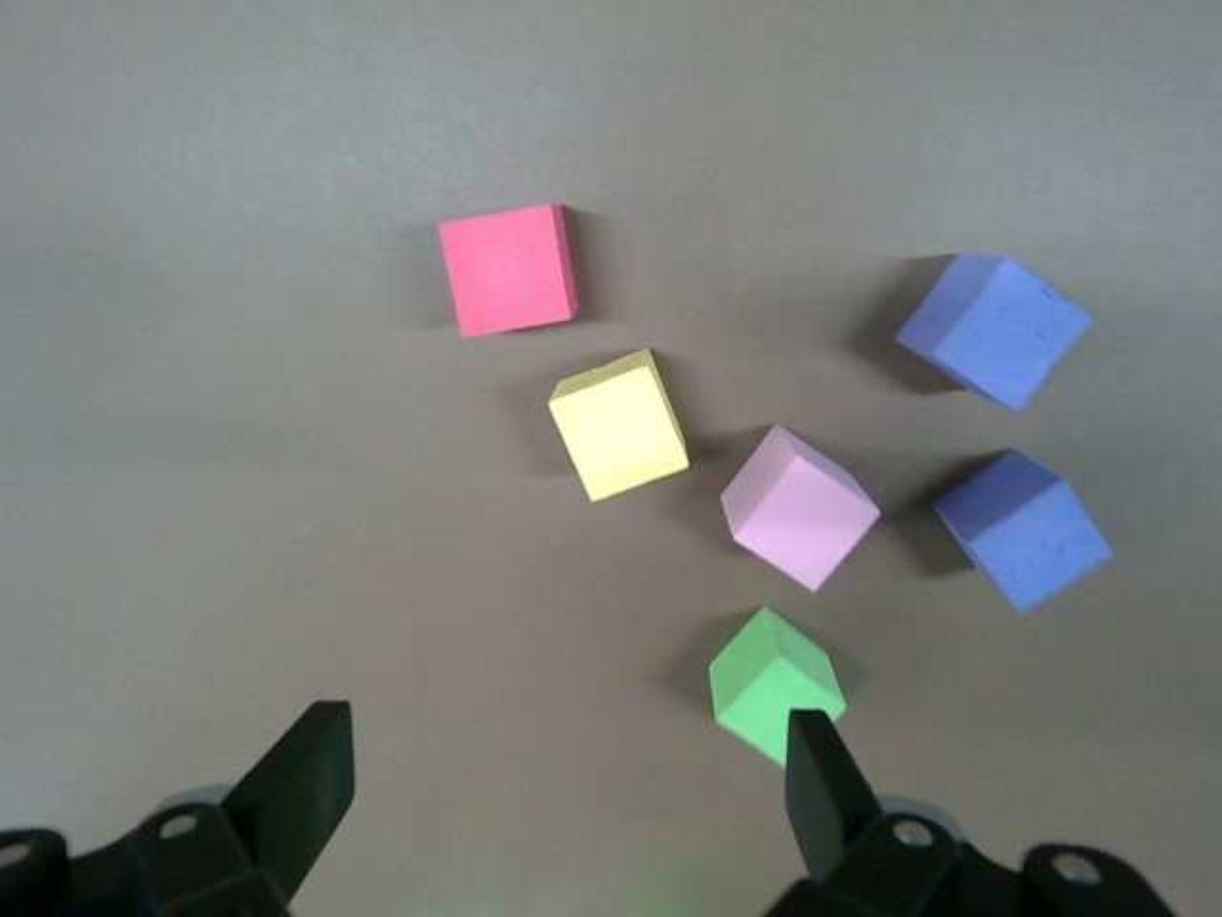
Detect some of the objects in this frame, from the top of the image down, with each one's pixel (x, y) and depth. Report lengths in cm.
pink cube: [508, 270], 38.4 cm
blue cube: [995, 327], 38.7 cm
yellow cube: [619, 428], 41.0 cm
light purple cube: [789, 505], 41.7 cm
blue cube: [1018, 520], 42.1 cm
green cube: [768, 669], 45.9 cm

